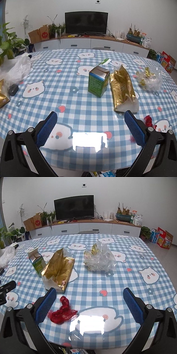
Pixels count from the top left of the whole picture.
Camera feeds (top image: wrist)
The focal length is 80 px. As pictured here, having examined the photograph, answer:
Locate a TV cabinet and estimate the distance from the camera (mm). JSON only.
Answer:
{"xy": [91, 43], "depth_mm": 1273}

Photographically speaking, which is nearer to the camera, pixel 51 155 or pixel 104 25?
pixel 51 155

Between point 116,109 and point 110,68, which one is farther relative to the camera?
point 110,68

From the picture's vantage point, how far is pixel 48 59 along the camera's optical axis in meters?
0.425

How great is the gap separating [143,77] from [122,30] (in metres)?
1.447

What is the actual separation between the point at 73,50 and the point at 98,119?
465mm

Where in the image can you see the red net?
(148, 121)

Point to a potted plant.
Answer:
(0,45)

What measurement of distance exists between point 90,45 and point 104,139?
4.634 feet

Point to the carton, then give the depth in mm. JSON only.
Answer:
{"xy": [98, 81], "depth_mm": 215}

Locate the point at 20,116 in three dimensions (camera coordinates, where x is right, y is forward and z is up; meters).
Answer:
(-0.221, 0.194, -0.088)

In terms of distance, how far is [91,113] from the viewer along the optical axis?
0.725ft

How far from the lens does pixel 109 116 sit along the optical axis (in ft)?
0.710

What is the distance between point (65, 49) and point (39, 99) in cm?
41.8

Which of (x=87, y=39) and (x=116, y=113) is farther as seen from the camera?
(x=87, y=39)

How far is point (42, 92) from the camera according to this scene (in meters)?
0.266

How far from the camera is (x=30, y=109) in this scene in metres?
0.216

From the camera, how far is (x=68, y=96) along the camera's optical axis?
258mm

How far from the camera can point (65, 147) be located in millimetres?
156

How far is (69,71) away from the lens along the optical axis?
0.346 m

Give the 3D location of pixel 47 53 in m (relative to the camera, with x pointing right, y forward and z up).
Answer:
(-0.279, 0.488, 0.238)
